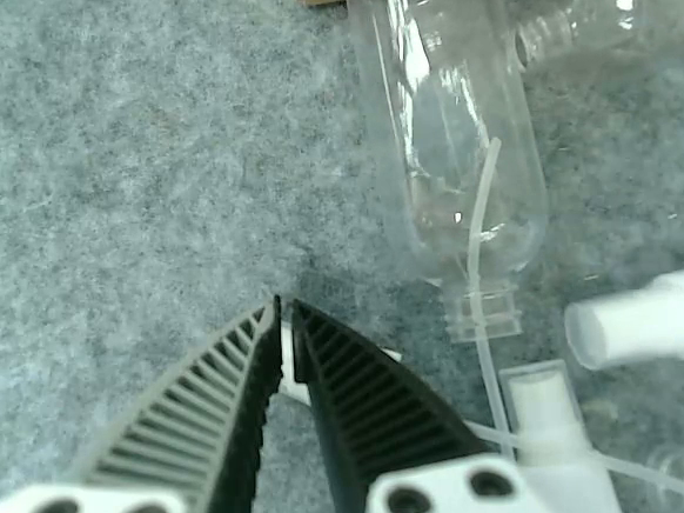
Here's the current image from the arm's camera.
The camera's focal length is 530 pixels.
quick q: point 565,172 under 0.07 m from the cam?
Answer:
No
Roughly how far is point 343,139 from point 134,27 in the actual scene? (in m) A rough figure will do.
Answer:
0.08 m
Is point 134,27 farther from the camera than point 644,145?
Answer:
Yes
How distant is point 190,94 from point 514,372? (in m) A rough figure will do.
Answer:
0.13 m
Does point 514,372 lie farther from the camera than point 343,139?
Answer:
No
